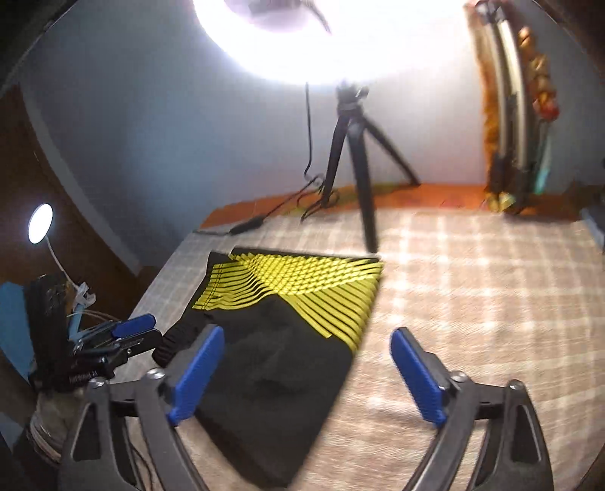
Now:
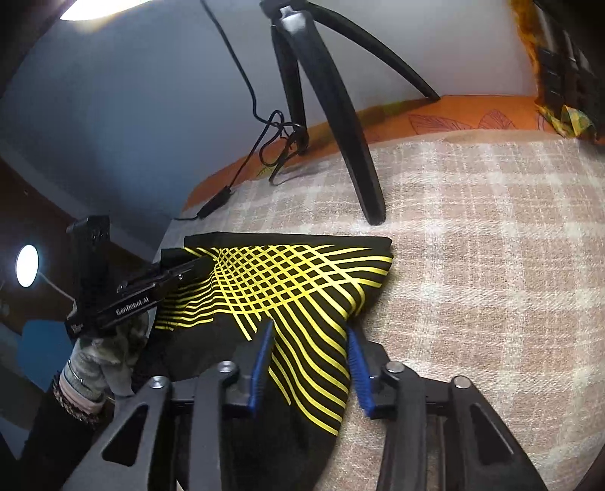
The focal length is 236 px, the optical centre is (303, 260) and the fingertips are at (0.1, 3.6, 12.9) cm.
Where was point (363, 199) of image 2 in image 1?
[367, 239]
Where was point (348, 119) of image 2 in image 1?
[368, 188]
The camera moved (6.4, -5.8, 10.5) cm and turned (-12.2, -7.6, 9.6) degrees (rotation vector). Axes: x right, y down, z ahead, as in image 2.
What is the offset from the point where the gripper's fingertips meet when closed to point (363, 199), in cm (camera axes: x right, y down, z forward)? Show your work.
In image 1: (367, 239)
Lens distortion: small
Corrected for the turn = (367, 239) rotated by (12.2, 7.6, -9.6) degrees = (397, 170)
Disparity in x = 397 - 363 = 34 px
Pixels from centre = 397 - 303 = 94 px
Depth = (focal length * move right - pixels from centre * move ahead) / disparity = (236 * 6.4 - 94 * 10.5) / 34 = (1510.4 - 987) / 34 = 523.4 / 34 = 15.4 cm
Right of the camera ≈ 4.2 cm
Down from the camera ≈ -4.2 cm
From the fingertips = (right, down, depth) - fingertips = (4.2, -4.2, 15.4) - (0.1, 3.6, 12.9) = (4.1, -7.8, 2.5) cm
Between the fingers? no
